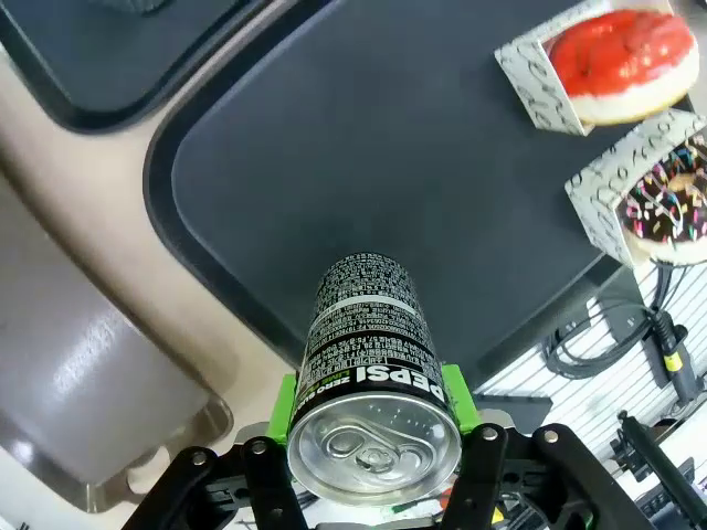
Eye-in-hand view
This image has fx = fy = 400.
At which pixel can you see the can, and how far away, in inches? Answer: x=369, y=343, 4.9 in
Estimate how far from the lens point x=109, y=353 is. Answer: In camera coordinates, point x=109, y=353 has a depth of 10.1 in.
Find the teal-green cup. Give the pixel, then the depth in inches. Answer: I don't see any teal-green cup in this image.
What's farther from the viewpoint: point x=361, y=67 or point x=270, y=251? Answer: Of point x=361, y=67 and point x=270, y=251, the more distant from the viewpoint is point x=270, y=251.
